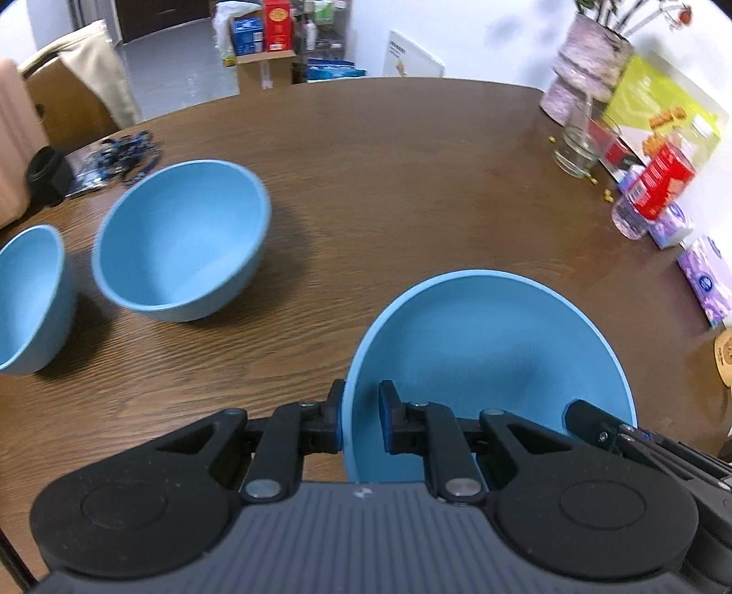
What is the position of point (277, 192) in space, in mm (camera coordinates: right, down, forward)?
(-94, -122, 344)

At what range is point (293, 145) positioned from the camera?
1.263 feet

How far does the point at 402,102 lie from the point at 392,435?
1.694ft

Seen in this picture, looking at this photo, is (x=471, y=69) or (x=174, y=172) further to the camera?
(x=471, y=69)

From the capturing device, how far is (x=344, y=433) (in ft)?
0.343

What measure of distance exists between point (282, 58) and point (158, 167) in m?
1.501

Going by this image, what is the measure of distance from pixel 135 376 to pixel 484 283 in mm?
273

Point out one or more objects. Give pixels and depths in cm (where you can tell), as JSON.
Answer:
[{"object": "large blue bowl", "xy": [494, 347], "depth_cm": 18.1}, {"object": "small bowl", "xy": [28, 297]}, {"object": "brown table", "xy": [389, 183], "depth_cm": 36.7}]

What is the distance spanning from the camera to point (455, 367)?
18.3cm

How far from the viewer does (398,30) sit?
1062 mm

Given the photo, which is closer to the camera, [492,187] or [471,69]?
[492,187]

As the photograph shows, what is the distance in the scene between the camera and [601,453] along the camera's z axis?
62 millimetres

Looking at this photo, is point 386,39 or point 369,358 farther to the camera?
point 386,39

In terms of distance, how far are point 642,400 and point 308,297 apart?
1.223 ft

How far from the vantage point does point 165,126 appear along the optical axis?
39.4cm

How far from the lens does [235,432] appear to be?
82 millimetres

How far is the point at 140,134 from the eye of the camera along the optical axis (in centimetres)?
33.5

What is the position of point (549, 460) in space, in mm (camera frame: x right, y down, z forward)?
(41, 35, 63)
